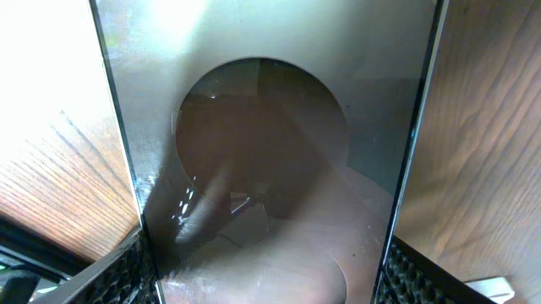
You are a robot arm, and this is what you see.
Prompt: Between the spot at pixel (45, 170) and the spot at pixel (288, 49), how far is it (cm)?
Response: Straight line: 22.7 centimeters.

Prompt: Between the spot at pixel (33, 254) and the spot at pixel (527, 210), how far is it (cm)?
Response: Straight line: 53.2 centimeters.

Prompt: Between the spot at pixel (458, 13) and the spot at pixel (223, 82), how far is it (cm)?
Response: Straight line: 14.9 centimeters.

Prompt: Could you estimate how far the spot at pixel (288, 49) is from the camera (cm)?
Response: Looks like 6.5 centimeters.

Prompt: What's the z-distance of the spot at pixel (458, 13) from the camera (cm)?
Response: It's 14.6 centimeters away.

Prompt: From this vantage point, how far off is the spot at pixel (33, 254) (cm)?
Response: It's 27.1 centimeters away.

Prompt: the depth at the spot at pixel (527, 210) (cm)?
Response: Around 31.0 centimeters.

